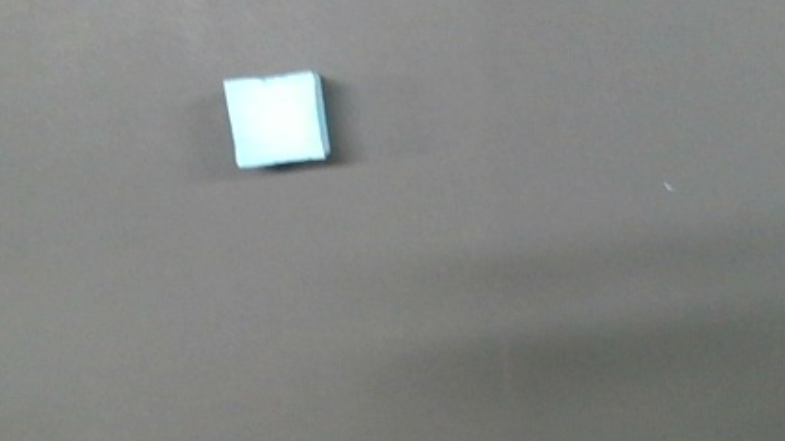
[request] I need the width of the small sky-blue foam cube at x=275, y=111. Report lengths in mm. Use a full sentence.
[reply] From the image, the width of the small sky-blue foam cube at x=275, y=111 is estimated at 65 mm.
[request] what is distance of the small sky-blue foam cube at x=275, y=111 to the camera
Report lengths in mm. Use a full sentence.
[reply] From the lens, the small sky-blue foam cube at x=275, y=111 is about 489 mm away.
